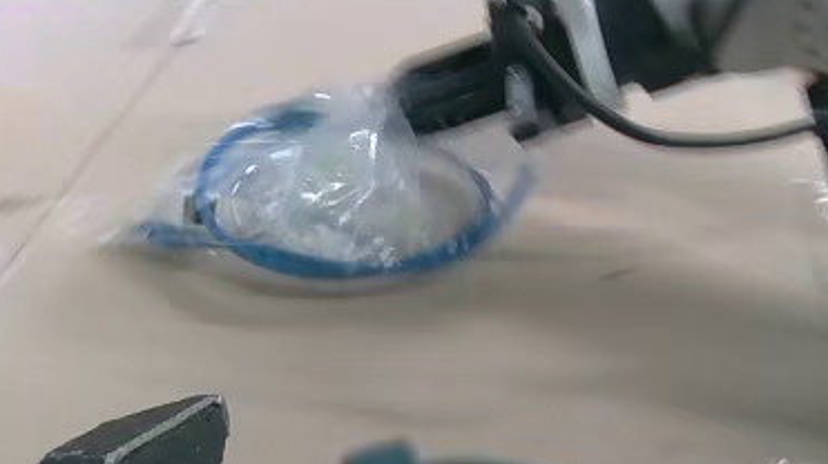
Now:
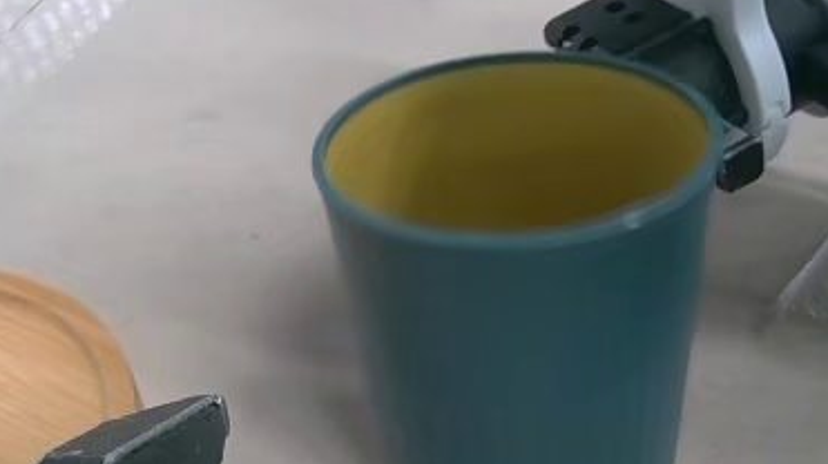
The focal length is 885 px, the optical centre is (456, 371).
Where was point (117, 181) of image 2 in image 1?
out of view
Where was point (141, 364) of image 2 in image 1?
out of view
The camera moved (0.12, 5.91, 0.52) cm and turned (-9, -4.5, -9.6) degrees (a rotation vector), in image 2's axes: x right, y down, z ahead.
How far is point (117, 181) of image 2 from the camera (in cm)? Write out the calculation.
In image 1: out of view, so can't triangulate
Depth ≈ 30.7 cm
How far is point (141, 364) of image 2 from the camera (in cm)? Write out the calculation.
In image 1: out of view, so can't triangulate
Depth ≈ 25.9 cm
